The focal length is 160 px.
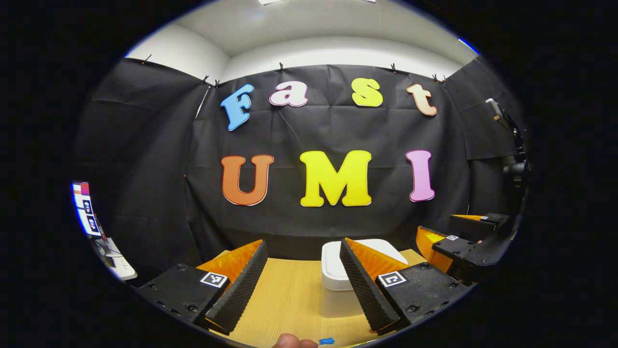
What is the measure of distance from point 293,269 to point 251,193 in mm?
470

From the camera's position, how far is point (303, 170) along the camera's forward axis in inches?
28.34

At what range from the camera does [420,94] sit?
0.64 meters

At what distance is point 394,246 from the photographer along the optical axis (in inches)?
25.57

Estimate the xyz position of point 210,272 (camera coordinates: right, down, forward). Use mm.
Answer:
(-61, 68, 65)

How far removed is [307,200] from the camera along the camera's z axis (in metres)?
0.70

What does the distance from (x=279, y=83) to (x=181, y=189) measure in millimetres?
975

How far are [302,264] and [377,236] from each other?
405 millimetres

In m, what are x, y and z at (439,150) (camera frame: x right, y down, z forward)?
(0.704, -0.160, 0.595)

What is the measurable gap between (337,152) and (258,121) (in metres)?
0.48

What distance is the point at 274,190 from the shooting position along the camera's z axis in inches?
28.62

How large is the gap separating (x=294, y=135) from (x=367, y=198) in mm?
504

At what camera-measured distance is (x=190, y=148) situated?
76.8cm

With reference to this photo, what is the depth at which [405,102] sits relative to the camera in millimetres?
682

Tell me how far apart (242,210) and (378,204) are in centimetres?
68.5

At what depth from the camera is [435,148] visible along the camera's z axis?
60.4cm

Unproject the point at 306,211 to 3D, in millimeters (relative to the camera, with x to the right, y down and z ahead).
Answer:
(-5, 185, 700)

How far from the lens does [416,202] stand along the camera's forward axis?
62.7cm
